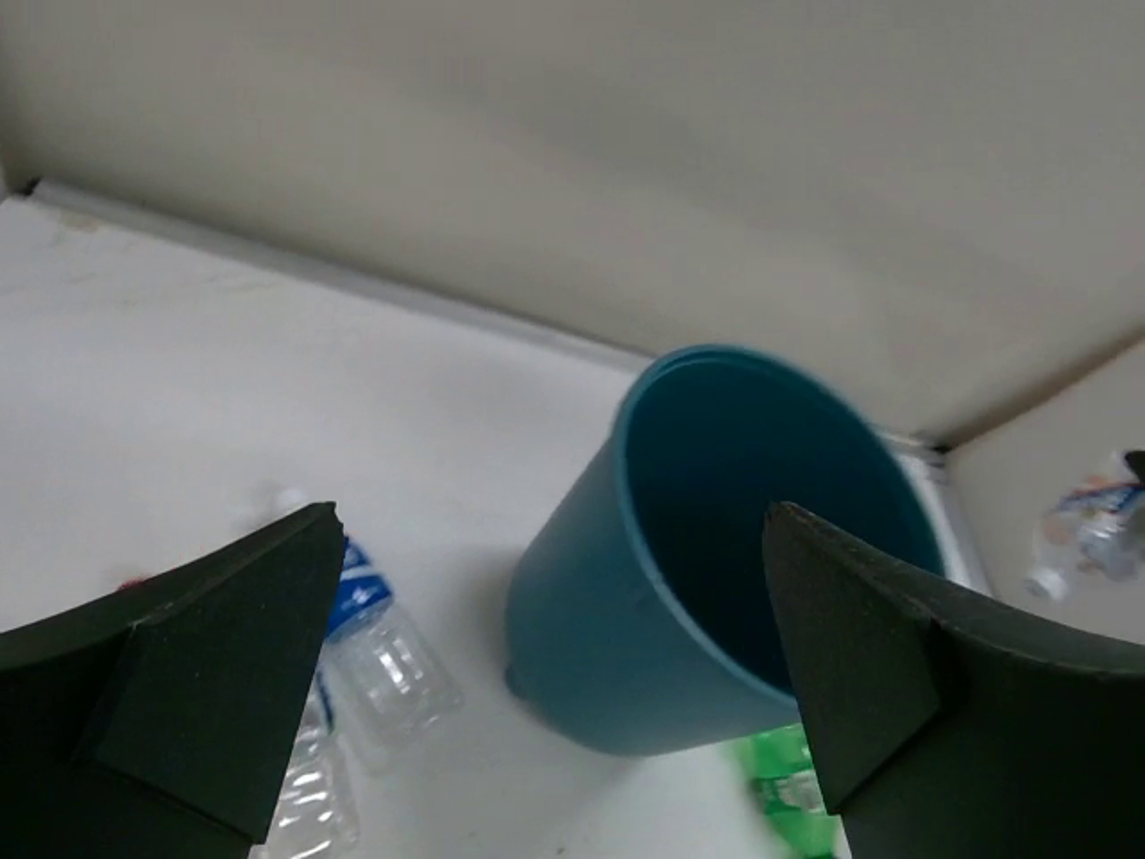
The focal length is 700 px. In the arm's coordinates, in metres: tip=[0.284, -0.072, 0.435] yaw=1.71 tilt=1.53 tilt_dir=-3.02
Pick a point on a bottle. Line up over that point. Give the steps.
Bottle: at (315, 818)
Where the gripper would land: (310, 806)
Error right in the picture ≈ 0.005 m
Error up in the picture ≈ -0.005 m
Picture right, in the arm's axes = (cos(yaw), sin(yaw)) = (cos(1.71), sin(1.71)) = (-0.139, 0.990)
Picture up, in the arm's axes = (-sin(yaw), cos(yaw)) = (-0.990, -0.139)
Move = error right · picture right + error up · picture up = 0.005 · (-0.139, 0.990) + (-0.005) · (-0.990, -0.139) = (0.004, 0.006) m
New position = tip + move = (0.284, -0.072) + (0.004, 0.006) = (0.288, -0.066) m
Length of the move = √(0.004² + 0.006²) = 0.007 m
Lined up before moving (within 0.02 m)? 0.007 < 0.02, so yes
